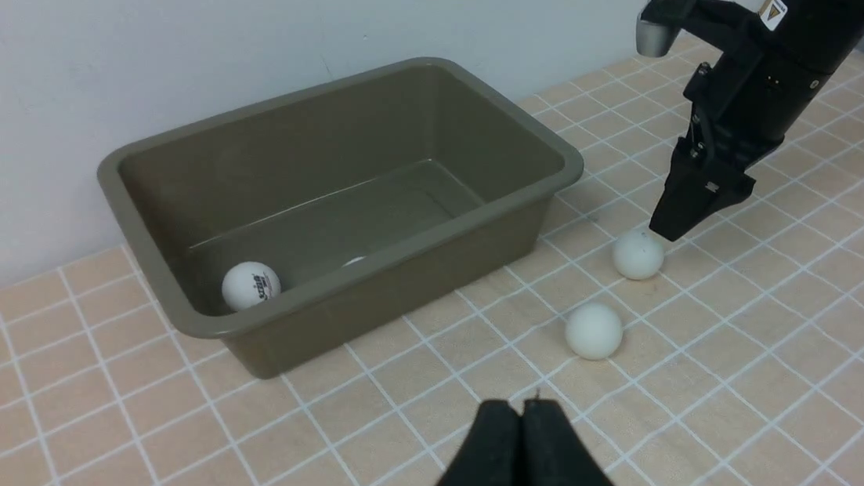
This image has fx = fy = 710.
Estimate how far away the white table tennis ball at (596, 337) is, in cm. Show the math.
True size ≈ 4.0 cm
Opposite edges: (581, 306), (606, 357)
Size in pixels = √((606 - 581)² + (357 - 306)²) = 57 px
Distance = focal length · true size / size in pixels = 710 · 4.0 / 57 = 49.8 cm
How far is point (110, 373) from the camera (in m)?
0.498
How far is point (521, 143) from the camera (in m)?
0.575
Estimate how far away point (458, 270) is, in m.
0.531
